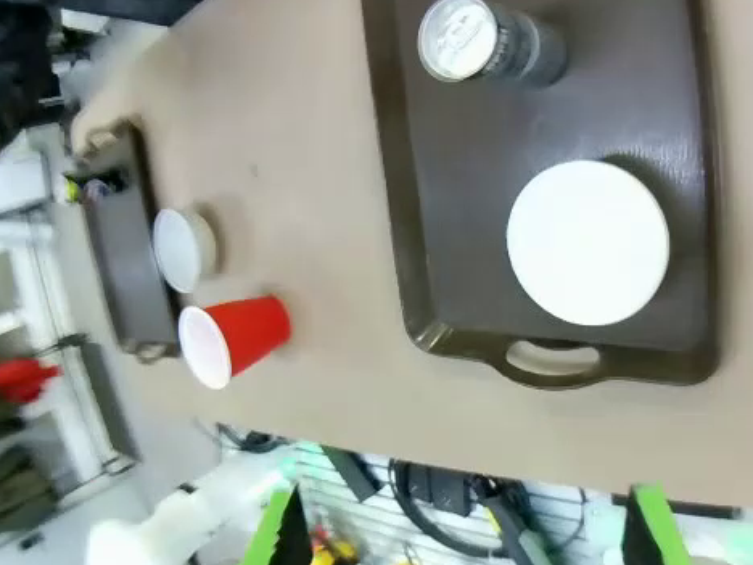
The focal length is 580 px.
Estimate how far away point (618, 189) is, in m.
0.357
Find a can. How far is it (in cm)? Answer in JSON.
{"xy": [470, 36], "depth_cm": 30.8}
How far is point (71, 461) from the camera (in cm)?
403.8
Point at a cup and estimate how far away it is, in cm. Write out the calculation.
Location: (222, 337)
Endpoints: (230, 301), (240, 373)
Size in pixels = sqrt((240 - 230)^2 + (373 - 301)^2) = 73 px
True size: about 8.3 cm
Depth = focal length * true size / size in pixels = 580 * 8.3 / 73 = 65.9 cm
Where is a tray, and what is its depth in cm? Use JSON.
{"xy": [631, 103], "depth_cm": 38.1}
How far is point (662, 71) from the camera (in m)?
0.359
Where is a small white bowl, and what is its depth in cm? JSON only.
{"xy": [184, 237], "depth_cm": 68.7}
